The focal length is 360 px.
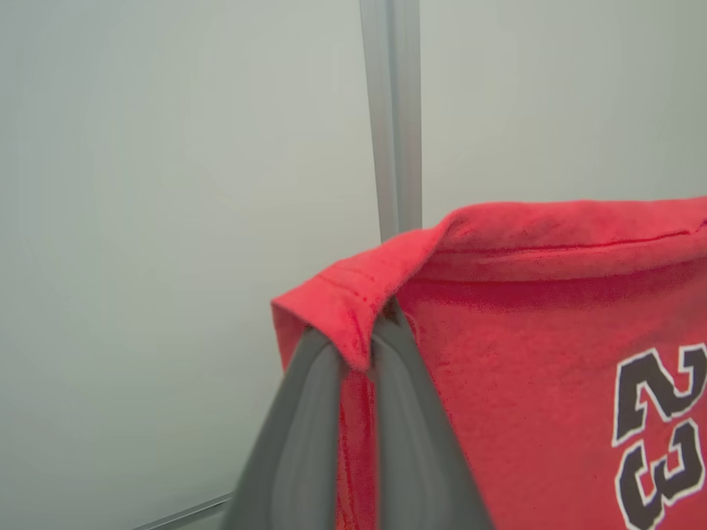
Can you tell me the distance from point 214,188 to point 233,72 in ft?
0.36

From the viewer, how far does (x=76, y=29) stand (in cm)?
23.9

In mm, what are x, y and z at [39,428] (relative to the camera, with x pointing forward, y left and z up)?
(382, 350, -183)

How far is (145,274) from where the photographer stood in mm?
361

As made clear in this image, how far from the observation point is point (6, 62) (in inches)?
8.91

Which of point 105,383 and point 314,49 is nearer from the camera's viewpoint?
point 314,49

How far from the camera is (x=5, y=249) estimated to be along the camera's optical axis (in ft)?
0.92

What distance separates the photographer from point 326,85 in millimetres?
368

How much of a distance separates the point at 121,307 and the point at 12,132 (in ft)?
0.61

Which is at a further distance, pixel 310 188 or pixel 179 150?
pixel 310 188

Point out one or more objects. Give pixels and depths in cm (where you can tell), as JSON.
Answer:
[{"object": "grey upright strip", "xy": [392, 110]}, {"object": "pale wall", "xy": [94, 221], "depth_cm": 31.0}]

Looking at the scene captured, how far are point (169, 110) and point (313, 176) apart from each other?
160 mm

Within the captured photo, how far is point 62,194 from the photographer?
286 millimetres

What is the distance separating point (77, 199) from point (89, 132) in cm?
5.9

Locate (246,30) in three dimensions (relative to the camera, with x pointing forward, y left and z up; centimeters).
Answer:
(30.1, 9.3, 20.4)

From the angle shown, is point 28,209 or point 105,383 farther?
point 105,383

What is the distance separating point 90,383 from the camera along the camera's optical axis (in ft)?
1.27

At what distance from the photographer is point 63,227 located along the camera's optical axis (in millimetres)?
298
